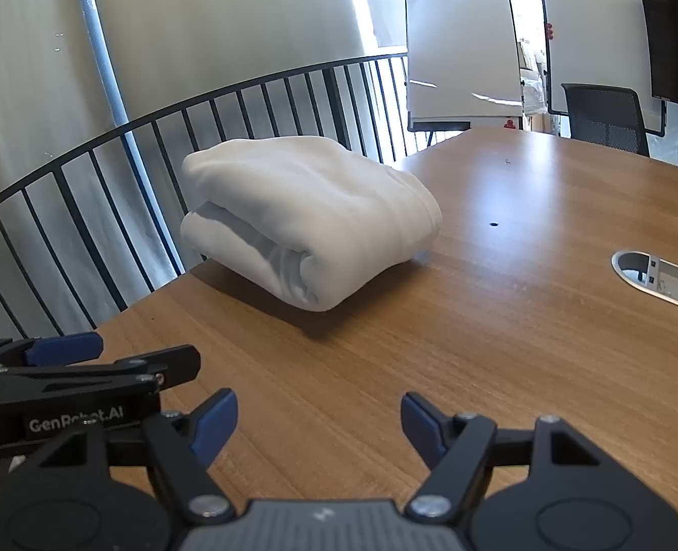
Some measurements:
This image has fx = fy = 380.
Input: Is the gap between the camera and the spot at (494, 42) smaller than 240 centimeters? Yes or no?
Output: yes
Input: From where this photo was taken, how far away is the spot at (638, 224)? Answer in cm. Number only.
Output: 64.2
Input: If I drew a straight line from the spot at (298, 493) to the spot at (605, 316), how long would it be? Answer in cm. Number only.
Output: 48.0
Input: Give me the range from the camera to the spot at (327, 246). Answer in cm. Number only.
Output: 48.4
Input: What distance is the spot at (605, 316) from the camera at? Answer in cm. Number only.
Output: 45.5
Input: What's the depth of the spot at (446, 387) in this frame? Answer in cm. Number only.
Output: 42.0
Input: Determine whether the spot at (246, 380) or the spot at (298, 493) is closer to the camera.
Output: spot at (298, 493)
